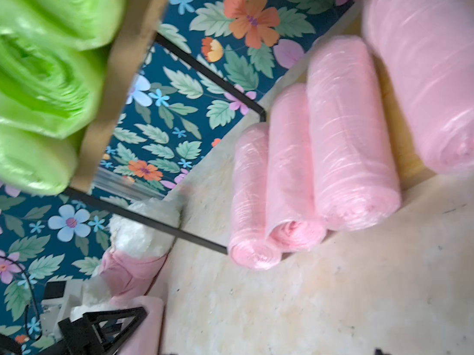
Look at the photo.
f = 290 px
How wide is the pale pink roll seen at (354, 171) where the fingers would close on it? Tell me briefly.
Just about 4.6 cm.
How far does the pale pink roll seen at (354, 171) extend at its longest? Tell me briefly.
close to 13.7 cm
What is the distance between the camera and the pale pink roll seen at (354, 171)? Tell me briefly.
Close to 15.9 cm.
